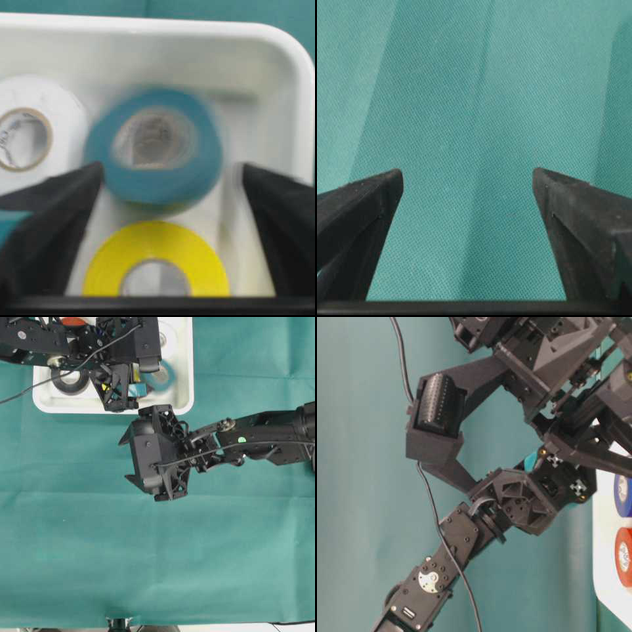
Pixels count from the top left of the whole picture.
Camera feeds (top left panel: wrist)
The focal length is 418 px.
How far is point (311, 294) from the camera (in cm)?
9.3
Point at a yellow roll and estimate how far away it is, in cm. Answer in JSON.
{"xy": [155, 238], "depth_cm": 20.7}
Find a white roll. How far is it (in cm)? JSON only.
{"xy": [50, 98], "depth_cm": 22.4}
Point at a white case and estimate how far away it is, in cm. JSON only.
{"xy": [150, 26], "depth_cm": 19.8}
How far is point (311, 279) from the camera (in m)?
0.095
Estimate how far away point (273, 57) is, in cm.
19.9
